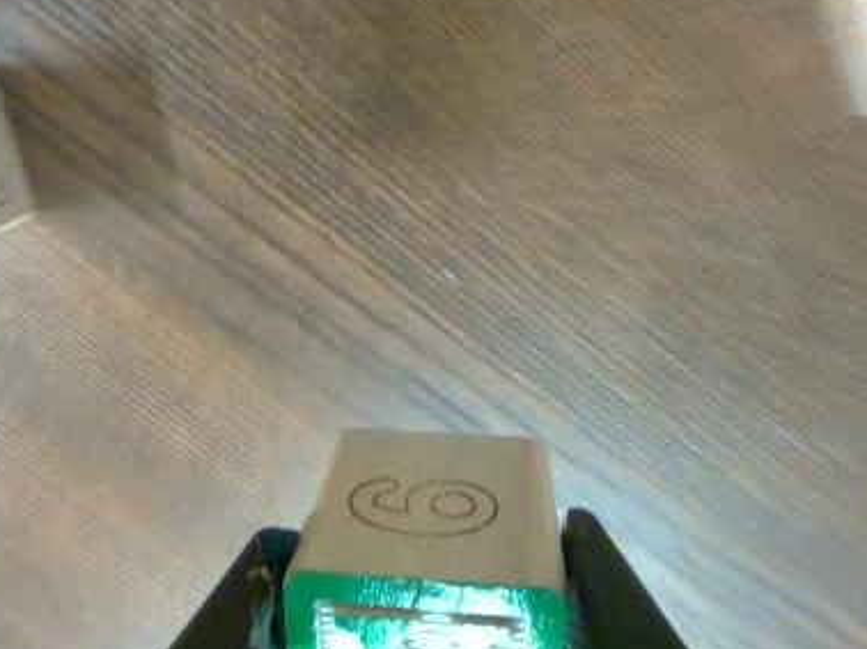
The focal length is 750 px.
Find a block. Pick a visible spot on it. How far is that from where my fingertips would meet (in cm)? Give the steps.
Where the fingertips would meet: at (402, 570), depth ~ 9.5 cm
Block: at (425, 576), depth ~ 8.3 cm
Forward = object depth - fingertip depth = 8.3 - 9.5 = -1.2 cm
Right of the fingertips ~ 0.3 cm
Down from the fingertips ~ -0.4 cm
Straight-line distance = sqrt(forward**2 + right**2 + down**2) = sqrt((-1.2)**2 + 0.3**2 + (-0.4)**2) = 1.3 cm
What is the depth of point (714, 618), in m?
0.181
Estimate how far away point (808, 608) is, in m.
0.180
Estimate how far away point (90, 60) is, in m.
0.143
